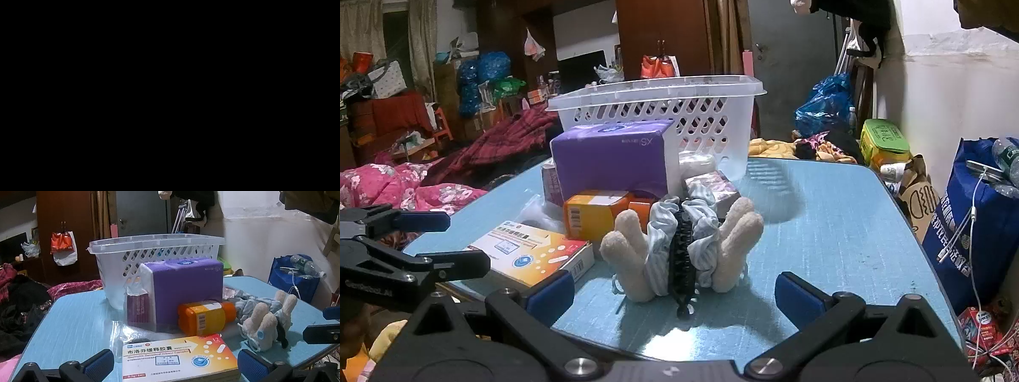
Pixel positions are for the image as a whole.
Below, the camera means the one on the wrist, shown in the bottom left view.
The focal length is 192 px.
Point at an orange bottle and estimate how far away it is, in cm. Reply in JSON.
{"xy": [205, 318], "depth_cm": 24.4}
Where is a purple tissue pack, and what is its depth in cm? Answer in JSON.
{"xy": [183, 287], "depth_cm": 26.8}
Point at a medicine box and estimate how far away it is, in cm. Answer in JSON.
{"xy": [178, 361], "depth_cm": 19.6}
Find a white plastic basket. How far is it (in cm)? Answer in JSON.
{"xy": [155, 249], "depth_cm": 33.1}
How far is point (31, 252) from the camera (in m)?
1.977
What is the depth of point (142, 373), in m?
0.178
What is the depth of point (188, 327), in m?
0.253
